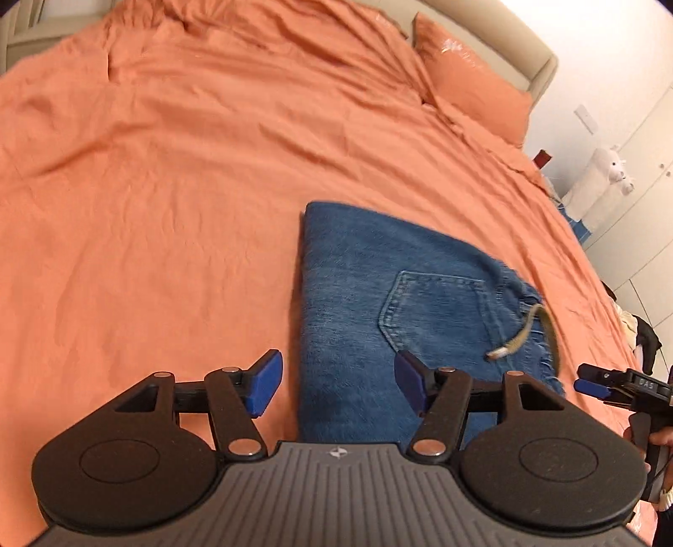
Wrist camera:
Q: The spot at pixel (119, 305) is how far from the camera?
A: Roughly 19.1 centimetres
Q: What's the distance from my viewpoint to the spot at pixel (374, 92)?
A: Roughly 66.2 centimetres
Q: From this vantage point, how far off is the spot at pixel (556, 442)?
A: Roughly 5.1 centimetres
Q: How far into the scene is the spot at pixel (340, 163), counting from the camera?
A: Roughly 41.0 centimetres
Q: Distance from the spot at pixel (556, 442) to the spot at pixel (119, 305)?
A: Roughly 25.3 centimetres
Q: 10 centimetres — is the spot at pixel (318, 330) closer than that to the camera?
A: No
